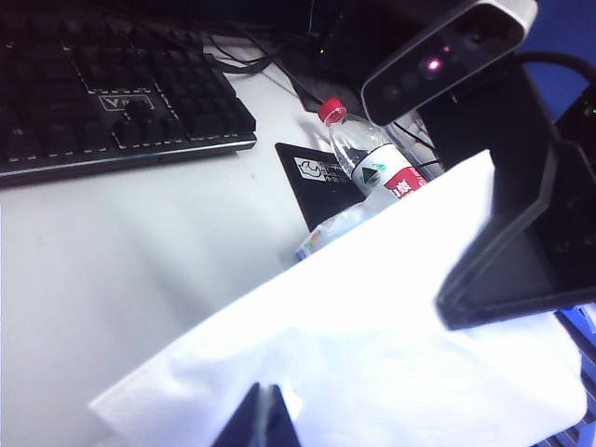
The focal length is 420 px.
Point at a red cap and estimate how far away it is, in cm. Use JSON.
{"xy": [331, 111], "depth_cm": 50.2}
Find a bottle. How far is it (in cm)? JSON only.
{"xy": [369, 157], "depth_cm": 46.8}
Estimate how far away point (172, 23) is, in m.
0.427
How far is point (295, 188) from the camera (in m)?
0.441
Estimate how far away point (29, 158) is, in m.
0.280
